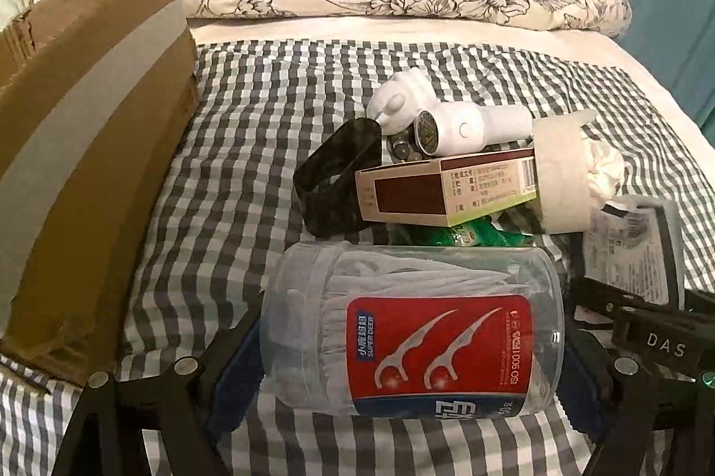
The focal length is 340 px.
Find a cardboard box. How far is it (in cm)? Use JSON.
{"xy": [453, 190], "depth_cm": 15.1}
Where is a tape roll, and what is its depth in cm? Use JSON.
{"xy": [562, 177], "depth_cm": 18.5}
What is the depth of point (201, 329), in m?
0.159
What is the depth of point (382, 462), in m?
0.130
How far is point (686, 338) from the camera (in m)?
0.103
